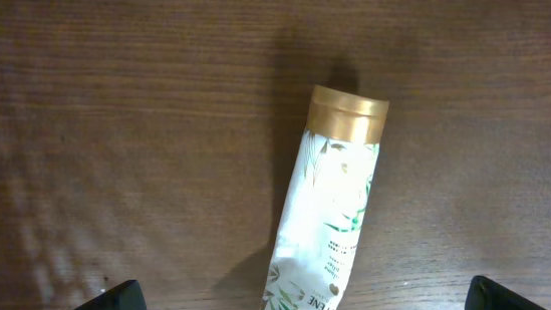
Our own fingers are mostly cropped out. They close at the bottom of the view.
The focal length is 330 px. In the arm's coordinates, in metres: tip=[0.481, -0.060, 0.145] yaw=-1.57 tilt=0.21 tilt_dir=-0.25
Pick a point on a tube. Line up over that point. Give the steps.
Tube: pixel (328, 194)
Where the gripper would land: (296, 186)
Gap right in the image ≈ 0.020 m
Gap up in the image ≈ -0.001 m
Image right, in the arm's axes = (cos(yaw), sin(yaw)) = (cos(-1.57), sin(-1.57)) = (0.001, -1.000)
Image up, in the arm's axes = (-sin(yaw), cos(yaw)) = (1.000, 0.001)
Move = gap right × image right + gap up × image up = 0.020 × (0.001, -1.000) + (-0.001) × (1.000, 0.001) = (-0.001, -0.020) m
New position = tip + move = (0.481, -0.060) + (-0.001, -0.020) = (0.480, -0.080) m
Distance to move = √((-0.001)² + (-0.020)²) = 0.02002 m
Lined up before moving (within 0.02 m)? 0.02002 ≥ 0.02, so no
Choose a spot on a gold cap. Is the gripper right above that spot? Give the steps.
Gold cap: pixel (345, 118)
Where the gripper would land: (296, 186)
Gap right in the image ≈ 0.027 m
Gap up in the image ≈ 0.045 m
Image right, in the arm's axes = (cos(yaw), sin(yaw)) = (cos(-1.57), sin(-1.57)) = (0.001, -1.000)
Image up, in the arm's axes = (-sin(yaw), cos(yaw)) = (1.000, 0.001)
Move = gap right × image right + gap up × image up = 0.027 × (0.001, -1.000) + 0.045 × (1.000, 0.001) = (0.045, -0.027) m
New position = tip + move = (0.481, -0.060) + (0.045, -0.027) = (0.526, -0.087) m
Distance to move = √(0.045² + (-0.027)²) = 0.052 m
Lined up (within 0.02 m)? 0.052 ≥ 0.02, so no
